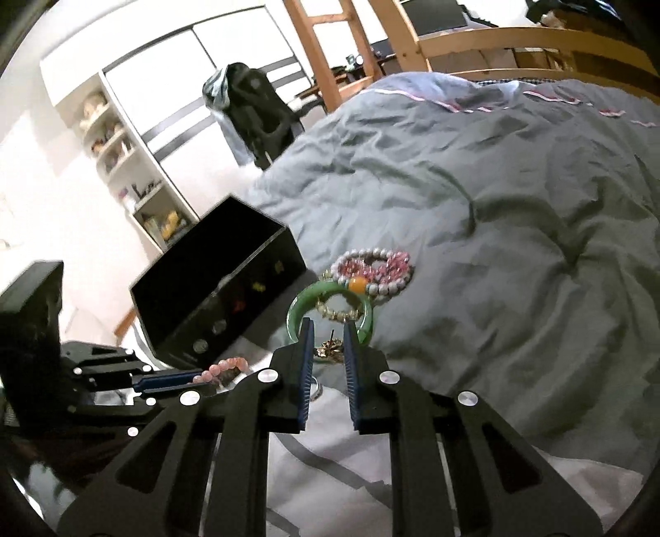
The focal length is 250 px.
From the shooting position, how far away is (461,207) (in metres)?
0.23

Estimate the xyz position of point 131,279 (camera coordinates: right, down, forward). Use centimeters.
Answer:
(-196.5, 12.3, 196.3)

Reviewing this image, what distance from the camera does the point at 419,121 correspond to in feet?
1.19

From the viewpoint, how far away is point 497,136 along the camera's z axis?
0.818 feet

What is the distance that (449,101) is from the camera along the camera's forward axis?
0.38m

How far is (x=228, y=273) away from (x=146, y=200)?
207.2 centimetres

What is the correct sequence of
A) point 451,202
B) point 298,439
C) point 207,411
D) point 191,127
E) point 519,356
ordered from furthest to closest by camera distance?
point 191,127 → point 451,202 → point 298,439 → point 519,356 → point 207,411

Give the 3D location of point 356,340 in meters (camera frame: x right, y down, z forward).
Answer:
(0.011, 0.031, 0.103)

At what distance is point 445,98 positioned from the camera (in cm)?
38.3

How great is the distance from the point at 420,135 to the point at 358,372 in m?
0.39

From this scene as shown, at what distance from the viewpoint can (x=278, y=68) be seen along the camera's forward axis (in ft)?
6.47

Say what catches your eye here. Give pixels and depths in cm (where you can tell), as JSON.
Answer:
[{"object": "small gold chain charm", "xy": [330, 349]}, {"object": "office chair", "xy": [255, 111], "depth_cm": 125.5}, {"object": "box", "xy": [214, 293]}]

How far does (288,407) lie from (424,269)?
159 millimetres

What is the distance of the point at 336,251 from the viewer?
26.6 centimetres

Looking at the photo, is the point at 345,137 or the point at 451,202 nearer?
the point at 451,202

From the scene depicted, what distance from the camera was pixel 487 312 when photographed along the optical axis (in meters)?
0.14

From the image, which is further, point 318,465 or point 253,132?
point 253,132

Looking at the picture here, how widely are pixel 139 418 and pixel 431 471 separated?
156 mm
